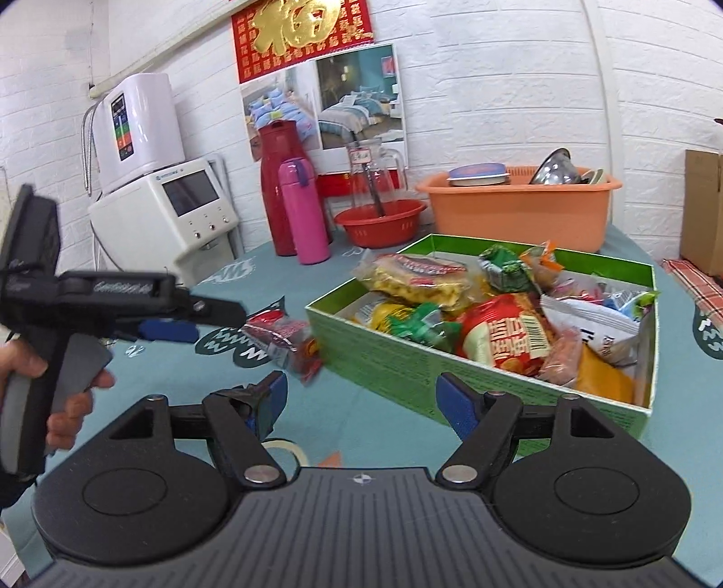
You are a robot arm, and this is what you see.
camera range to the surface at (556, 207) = 15.7 inches.
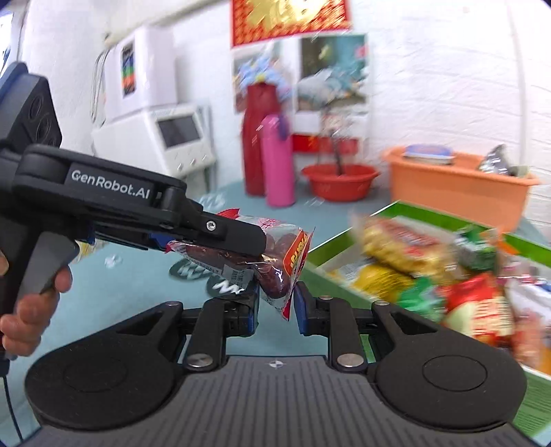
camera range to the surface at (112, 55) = 23.5 inches.
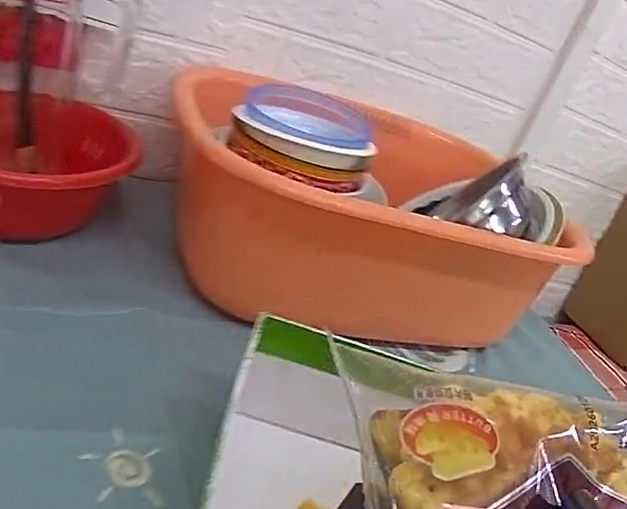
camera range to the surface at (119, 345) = 15.7 inches.
